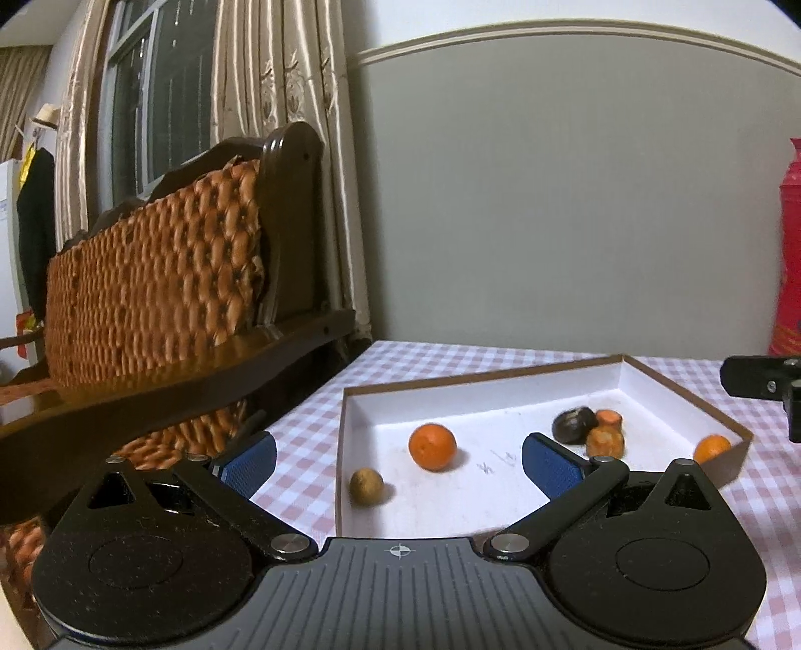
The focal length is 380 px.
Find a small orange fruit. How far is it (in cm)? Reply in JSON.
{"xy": [432, 445], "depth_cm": 28.6}
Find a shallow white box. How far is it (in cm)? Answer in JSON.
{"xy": [490, 411], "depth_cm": 38.4}
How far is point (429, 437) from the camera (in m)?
0.290
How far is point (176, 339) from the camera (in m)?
0.598
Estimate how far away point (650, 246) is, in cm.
47.2
